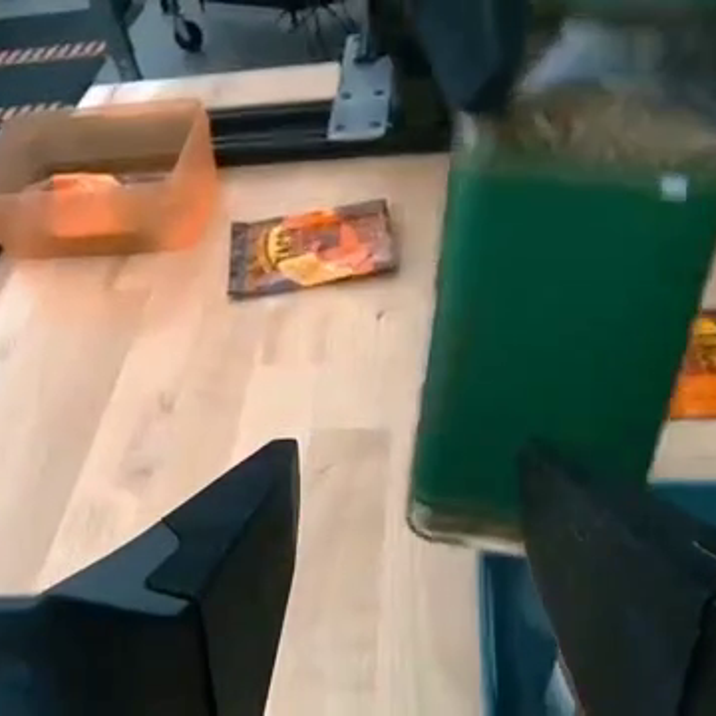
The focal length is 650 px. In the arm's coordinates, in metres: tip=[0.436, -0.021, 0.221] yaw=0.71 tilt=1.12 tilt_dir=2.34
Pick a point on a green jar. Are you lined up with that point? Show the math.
Green jar: at (573, 299)
Where the gripper would land if it went straight down: (404, 511)
Error right in the image: about 0.029 m
Error up in the image: about 0.014 m
Image right, in the arm's axes = (cos(yaw), sin(yaw)) = (cos(0.71), sin(0.71)) = (0.758, 0.652)
Image up, in the arm's axes = (-sin(yaw), cos(yaw)) = (-0.652, 0.758)
Move = error right * image right + error up * image up = 0.029 * (0.758, 0.652) + 0.014 * (-0.652, 0.758) = (0.013, 0.030) m
New position = tip + move = (0.436, -0.021) + (0.013, 0.030) = (0.449, 0.009) m
Length of the move = sqrt(0.013^2 + 0.030^2) = 0.033 m
Lined up (within 0.02 m)? 0.033 >= 0.02, so no
